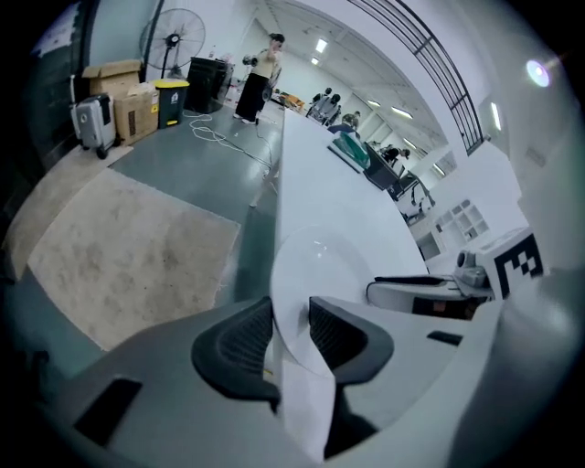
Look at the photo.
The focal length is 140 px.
how about the surface at 392,306, is it farther than 5 cm from the camera
Return a boolean.
Answer: true
Is the surface at 272,152 less than 310 cm from the camera? Return a boolean.
Answer: true
Okay, the surface at 364,114 versus the surface at 363,273: which one's closer to the camera?
Answer: the surface at 363,273
